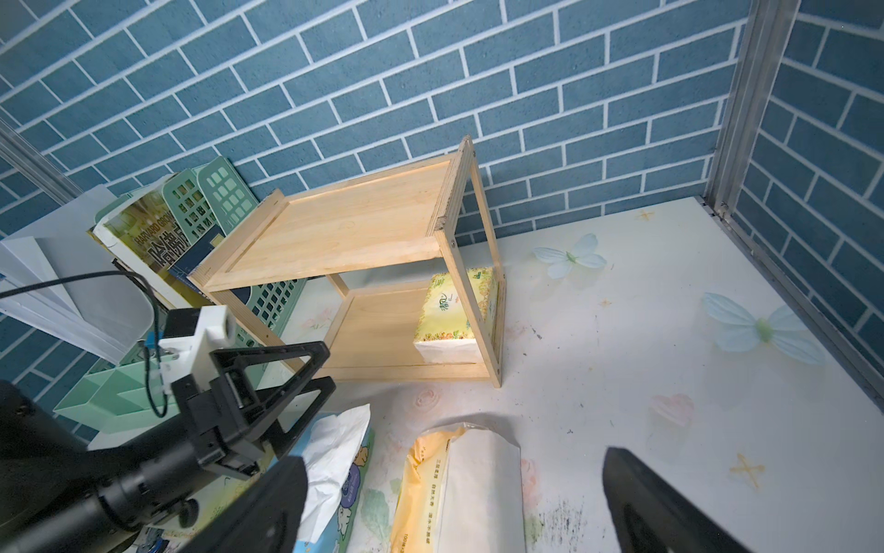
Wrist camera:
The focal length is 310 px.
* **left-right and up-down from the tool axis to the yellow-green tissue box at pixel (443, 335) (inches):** left 0.3, down 5.4
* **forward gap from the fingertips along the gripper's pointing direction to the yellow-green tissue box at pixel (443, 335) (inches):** 10.2
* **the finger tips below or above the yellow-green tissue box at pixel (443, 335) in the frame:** below
